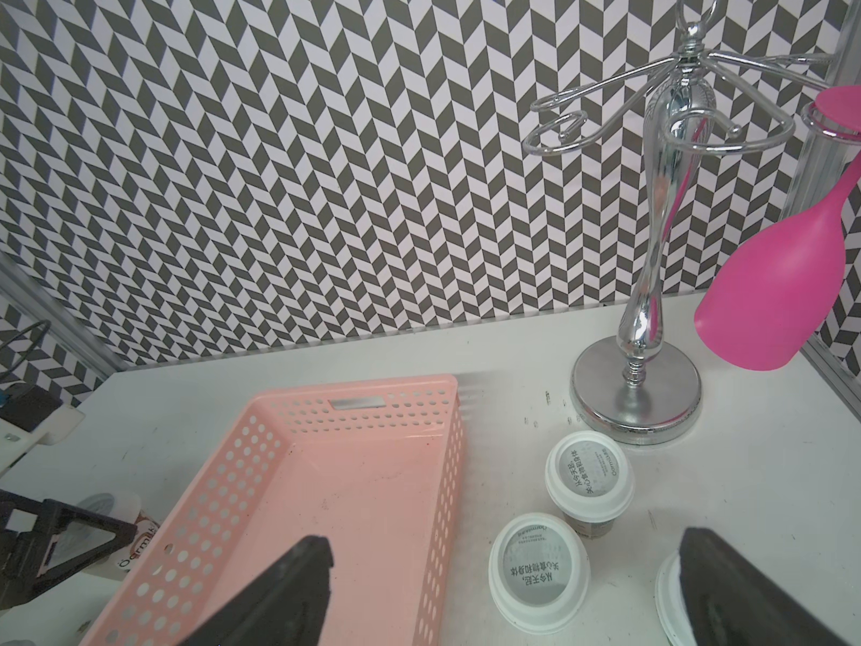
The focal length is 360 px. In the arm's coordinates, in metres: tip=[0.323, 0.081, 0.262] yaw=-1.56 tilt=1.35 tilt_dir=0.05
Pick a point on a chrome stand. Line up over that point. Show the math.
Chrome stand: pixel (637, 392)
Going straight down, the gripper lands: below the picture
Gap right in the picture ~ 0.135 m
Gap up in the picture ~ 0.243 m
Picture right, in the arm's axes = (cos(yaw), sin(yaw)) = (cos(-1.56), sin(-1.56)) = (0.011, -1.000)
Picture up, in the arm's axes = (-sin(yaw), cos(yaw)) = (1.000, 0.011)
Move = gap right * picture right + gap up * picture up = 0.135 * (0.011, -1.000) + 0.243 * (1.000, 0.011) = (0.244, -0.132) m
Target = tip + move = (0.323, 0.081) + (0.244, -0.132) = (0.567, -0.051) m
Distance to move = sqrt(0.244**2 + (-0.132)**2) = 0.277 m
Lined up to begin with (within 0.02 m)? 0.277 >= 0.02, so no
